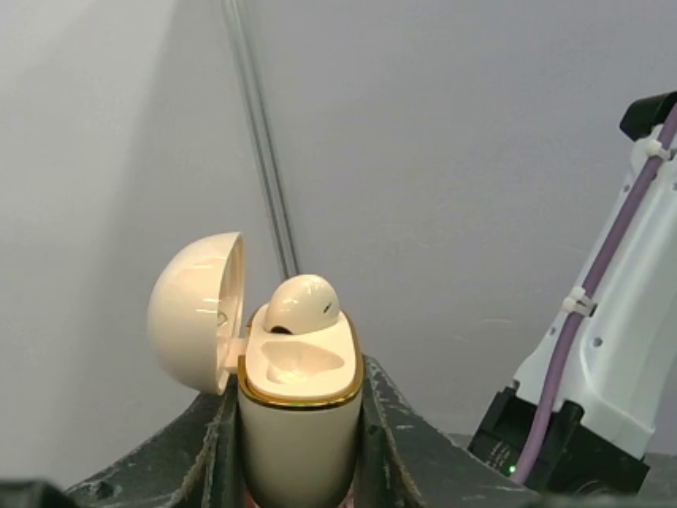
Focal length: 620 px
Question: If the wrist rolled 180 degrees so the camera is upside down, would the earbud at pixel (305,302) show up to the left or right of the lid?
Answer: left

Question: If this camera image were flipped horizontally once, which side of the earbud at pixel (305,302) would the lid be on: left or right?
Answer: right

